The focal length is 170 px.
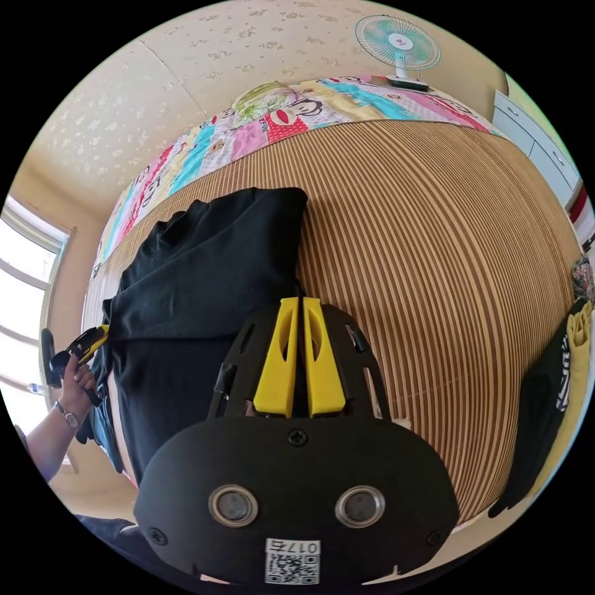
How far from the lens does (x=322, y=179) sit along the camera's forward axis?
0.756 ft

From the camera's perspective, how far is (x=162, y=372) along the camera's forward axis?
0.719ft

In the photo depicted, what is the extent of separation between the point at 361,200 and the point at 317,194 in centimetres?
6.5

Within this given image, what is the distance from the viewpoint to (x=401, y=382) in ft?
0.46

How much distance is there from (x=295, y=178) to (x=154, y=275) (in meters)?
0.31

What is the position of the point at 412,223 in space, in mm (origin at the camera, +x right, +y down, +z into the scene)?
(148, -101, 176)

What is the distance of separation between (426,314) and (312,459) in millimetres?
175

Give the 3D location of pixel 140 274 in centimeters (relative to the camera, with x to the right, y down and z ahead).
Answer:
(-35.4, -6.6, 29.8)

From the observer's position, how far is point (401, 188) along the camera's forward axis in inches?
7.47

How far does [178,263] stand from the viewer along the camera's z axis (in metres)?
0.24

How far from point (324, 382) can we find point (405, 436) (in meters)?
0.04

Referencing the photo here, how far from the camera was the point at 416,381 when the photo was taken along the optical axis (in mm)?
137

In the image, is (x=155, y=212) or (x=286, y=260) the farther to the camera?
(x=155, y=212)

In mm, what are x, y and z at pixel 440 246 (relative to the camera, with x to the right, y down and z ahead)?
(175, -70, 160)

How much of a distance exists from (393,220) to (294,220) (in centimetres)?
12.7

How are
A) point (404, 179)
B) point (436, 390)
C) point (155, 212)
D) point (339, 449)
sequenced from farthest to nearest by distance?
point (155, 212)
point (404, 179)
point (436, 390)
point (339, 449)

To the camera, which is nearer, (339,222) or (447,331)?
(447,331)

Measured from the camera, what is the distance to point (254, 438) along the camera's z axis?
43 millimetres

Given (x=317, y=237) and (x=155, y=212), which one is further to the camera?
(x=155, y=212)

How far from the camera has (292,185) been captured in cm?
24.4

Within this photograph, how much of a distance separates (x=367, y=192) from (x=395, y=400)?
25.9 centimetres

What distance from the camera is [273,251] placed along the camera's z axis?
0.18 m

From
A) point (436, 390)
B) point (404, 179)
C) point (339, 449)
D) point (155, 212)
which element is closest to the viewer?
point (339, 449)
